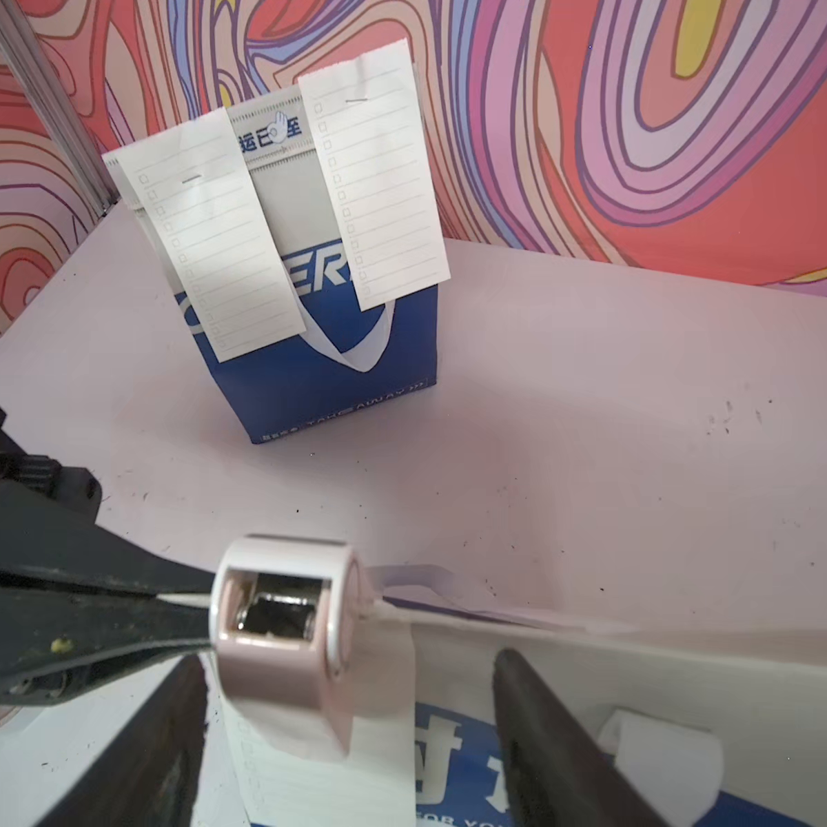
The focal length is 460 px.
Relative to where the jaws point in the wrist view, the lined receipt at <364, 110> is 117 millimeters up.
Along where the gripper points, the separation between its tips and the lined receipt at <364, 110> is 287 millimeters.
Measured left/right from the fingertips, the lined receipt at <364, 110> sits 4 millimeters to the right.
